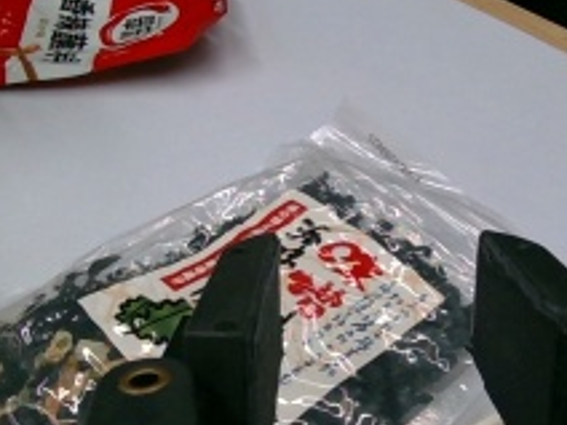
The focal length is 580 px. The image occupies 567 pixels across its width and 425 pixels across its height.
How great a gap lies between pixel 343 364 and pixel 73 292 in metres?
0.118

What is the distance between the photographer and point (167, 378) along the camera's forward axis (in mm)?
68

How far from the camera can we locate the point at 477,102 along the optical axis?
1.300 ft

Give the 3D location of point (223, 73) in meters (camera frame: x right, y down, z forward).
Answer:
(-0.043, -0.101, 0.433)

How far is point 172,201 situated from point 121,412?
0.270 m

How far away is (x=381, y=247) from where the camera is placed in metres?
0.269

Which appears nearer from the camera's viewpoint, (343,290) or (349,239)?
(343,290)

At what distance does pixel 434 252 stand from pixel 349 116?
0.475 feet

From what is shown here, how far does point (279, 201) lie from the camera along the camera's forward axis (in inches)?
11.70

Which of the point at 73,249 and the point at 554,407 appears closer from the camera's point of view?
the point at 554,407

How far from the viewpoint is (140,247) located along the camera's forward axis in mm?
283

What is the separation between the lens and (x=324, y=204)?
29.4 cm

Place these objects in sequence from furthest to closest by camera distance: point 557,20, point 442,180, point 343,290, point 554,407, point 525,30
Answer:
point 557,20
point 525,30
point 442,180
point 343,290
point 554,407

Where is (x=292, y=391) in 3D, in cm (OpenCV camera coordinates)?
(0.4, 6.6, 21.0)

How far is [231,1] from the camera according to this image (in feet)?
1.730

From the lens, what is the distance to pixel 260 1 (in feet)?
1.727

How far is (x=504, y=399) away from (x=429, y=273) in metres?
0.179

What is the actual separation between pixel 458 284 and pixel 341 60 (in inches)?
9.50

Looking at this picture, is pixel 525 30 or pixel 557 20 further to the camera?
pixel 557 20

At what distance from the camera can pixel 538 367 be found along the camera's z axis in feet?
0.239

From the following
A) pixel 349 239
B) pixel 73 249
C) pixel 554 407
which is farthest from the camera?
pixel 73 249

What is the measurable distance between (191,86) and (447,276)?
0.243 meters

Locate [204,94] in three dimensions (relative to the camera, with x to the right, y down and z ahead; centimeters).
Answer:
(-5.4, -8.1, 41.2)
